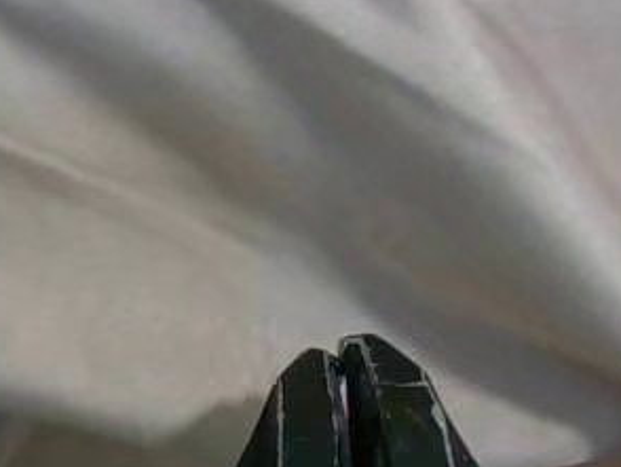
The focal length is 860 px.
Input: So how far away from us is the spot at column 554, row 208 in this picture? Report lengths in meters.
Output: Approx. 0.107 m.
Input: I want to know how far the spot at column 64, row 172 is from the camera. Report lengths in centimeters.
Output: Approx. 12.1 cm.
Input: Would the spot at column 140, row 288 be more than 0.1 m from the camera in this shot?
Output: Yes.
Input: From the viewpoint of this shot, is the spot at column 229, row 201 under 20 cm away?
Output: Yes.
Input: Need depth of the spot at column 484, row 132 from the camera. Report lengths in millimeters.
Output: Approx. 105 mm.
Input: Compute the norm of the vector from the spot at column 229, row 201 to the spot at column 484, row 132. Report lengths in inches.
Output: Approx. 1.6 in.
